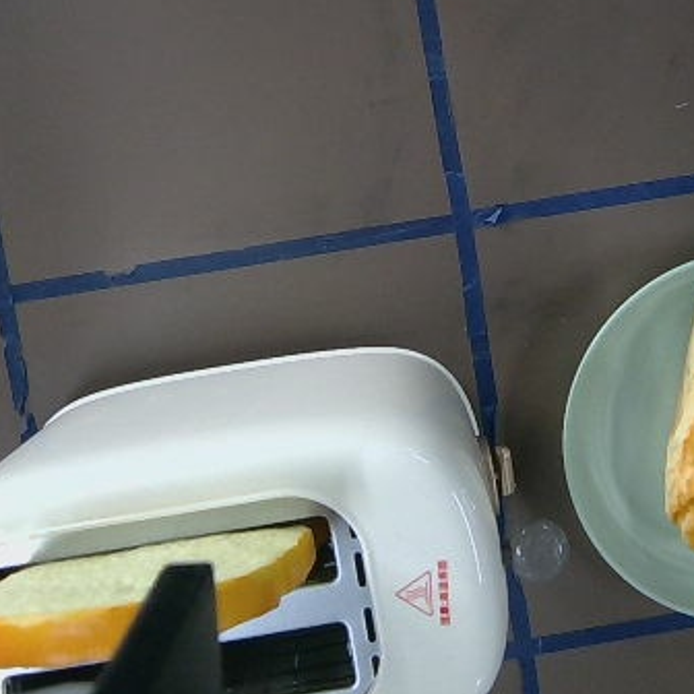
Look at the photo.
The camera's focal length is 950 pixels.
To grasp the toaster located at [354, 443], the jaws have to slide left.
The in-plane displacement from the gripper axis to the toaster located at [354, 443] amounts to 1.6 in to the left and 1.6 in down.
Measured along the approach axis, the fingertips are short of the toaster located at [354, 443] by 7.8 in.
